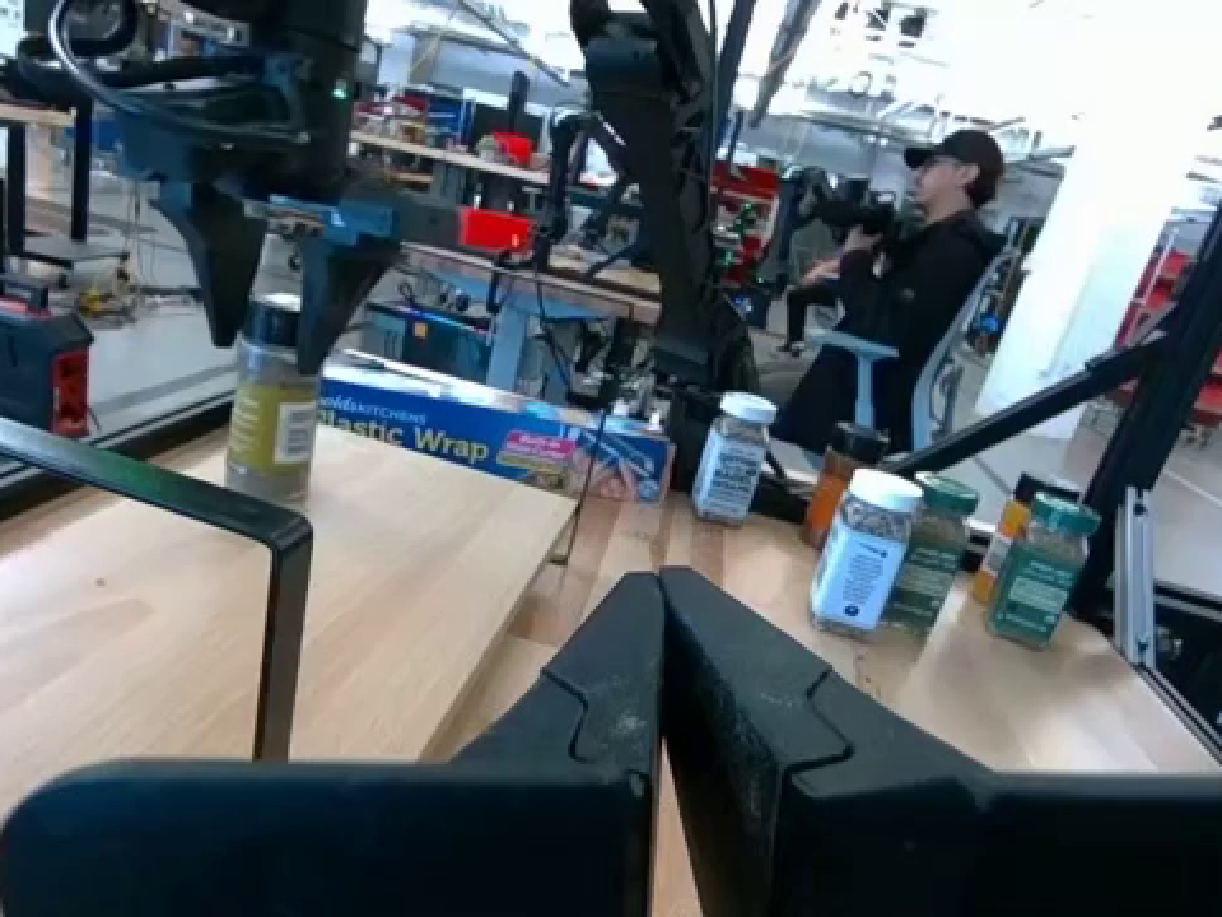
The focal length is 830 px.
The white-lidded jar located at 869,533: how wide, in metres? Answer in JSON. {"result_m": 0.048}
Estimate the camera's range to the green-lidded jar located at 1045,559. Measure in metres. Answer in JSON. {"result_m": 0.602}
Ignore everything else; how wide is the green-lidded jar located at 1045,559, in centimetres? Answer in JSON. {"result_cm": 4.8}
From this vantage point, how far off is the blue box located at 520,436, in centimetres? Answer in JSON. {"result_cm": 67.8}
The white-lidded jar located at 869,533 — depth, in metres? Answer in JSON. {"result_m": 0.532}
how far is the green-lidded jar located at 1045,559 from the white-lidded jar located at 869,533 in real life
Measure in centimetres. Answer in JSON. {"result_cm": 17.3}
